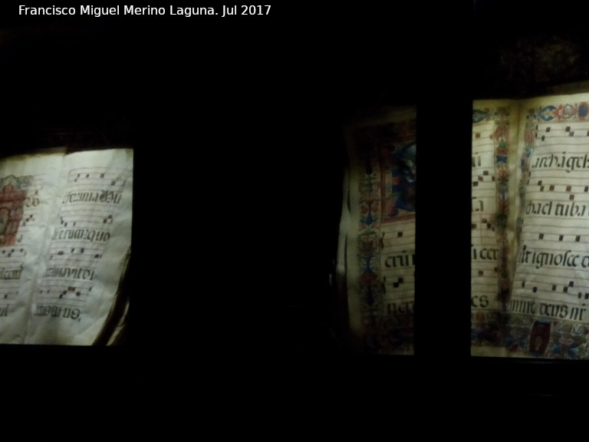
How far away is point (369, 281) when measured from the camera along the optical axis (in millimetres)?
2858

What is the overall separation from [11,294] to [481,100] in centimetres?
248

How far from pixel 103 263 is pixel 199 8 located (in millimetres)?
1297

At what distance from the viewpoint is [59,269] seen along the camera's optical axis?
3.43 meters

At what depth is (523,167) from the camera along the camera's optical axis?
2.67m

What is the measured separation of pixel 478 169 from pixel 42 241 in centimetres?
219

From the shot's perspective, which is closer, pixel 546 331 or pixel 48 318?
pixel 546 331

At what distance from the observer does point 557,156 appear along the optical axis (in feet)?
8.53

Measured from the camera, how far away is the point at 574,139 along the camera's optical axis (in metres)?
2.58

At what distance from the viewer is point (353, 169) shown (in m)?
2.89

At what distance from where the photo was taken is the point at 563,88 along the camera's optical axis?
2.62 m

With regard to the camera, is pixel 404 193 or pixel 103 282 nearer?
pixel 404 193

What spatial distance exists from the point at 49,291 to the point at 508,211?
7.36ft

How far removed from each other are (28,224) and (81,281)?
0.45m

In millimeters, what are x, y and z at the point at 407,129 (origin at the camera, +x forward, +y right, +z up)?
(2802, 474, 384)

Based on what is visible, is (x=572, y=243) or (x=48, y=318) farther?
(x=48, y=318)

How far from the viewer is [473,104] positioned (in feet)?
8.81

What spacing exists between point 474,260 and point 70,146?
2110 mm

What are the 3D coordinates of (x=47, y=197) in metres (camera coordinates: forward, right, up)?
(3.53, -1.27, 0.12)

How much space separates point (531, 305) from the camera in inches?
103

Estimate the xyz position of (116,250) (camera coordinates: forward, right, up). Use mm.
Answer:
(3309, -856, -143)
